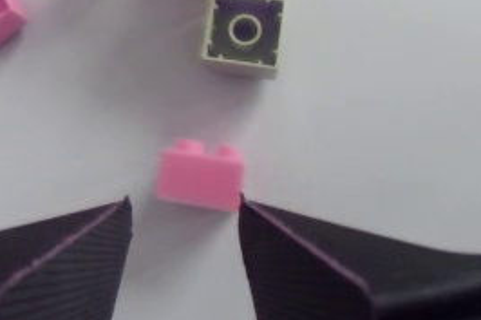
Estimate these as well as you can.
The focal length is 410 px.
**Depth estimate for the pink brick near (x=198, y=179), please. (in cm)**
14.8 centimeters.

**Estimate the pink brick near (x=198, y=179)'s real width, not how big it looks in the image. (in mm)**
19 millimeters.

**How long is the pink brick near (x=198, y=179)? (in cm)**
3.1 centimeters.

